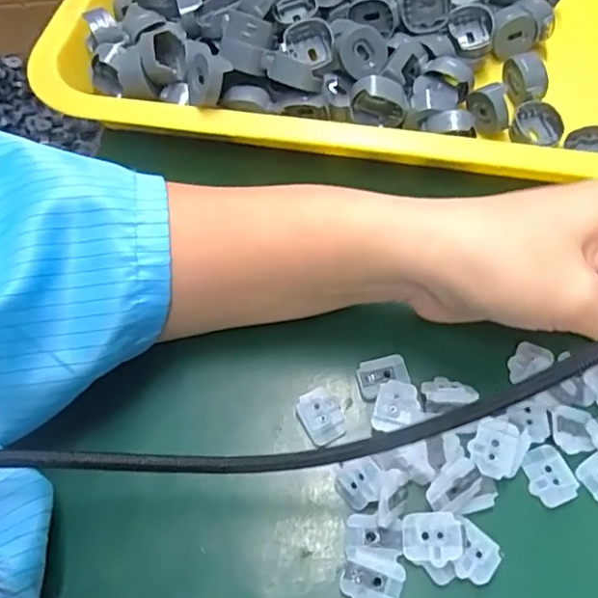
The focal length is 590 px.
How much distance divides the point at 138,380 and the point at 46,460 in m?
0.06

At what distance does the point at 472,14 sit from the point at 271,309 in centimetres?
21.5

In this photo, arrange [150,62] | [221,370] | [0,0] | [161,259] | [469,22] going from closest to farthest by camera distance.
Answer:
[161,259] → [221,370] → [150,62] → [469,22] → [0,0]

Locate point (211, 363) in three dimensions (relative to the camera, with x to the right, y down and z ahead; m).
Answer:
(-0.038, 0.028, 0.265)

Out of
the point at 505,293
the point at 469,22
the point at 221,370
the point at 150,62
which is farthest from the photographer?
the point at 469,22

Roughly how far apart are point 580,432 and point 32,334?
0.687ft

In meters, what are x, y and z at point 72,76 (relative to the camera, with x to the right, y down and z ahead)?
(-0.125, -0.123, 0.328)

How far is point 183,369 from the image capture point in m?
0.26

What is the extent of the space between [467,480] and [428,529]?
22 mm

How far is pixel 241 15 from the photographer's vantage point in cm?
29.0

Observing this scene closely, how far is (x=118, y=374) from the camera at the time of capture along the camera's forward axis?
249 mm

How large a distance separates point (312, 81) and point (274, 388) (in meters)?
0.15

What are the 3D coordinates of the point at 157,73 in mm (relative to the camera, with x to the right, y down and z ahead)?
(-72, -115, 300)

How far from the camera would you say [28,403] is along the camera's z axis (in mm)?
218

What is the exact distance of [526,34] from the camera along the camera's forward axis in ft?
1.06

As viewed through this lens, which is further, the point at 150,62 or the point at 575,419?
the point at 150,62

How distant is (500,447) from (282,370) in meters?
0.10

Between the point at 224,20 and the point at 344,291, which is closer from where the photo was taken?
the point at 344,291

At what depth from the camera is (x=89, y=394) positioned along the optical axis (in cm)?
24.3

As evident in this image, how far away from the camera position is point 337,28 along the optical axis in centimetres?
31.2

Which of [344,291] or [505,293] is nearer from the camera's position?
[505,293]

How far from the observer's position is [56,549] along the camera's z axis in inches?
9.02

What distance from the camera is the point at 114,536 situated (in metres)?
0.23
